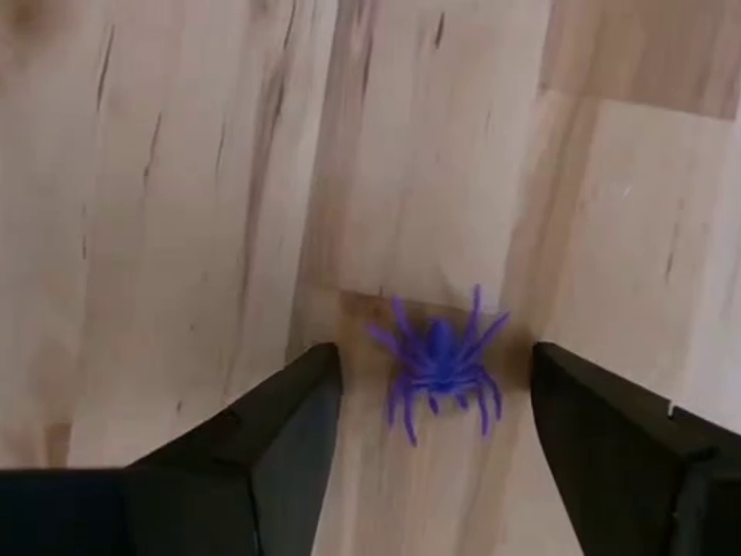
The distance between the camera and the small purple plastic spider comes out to 107 mm.
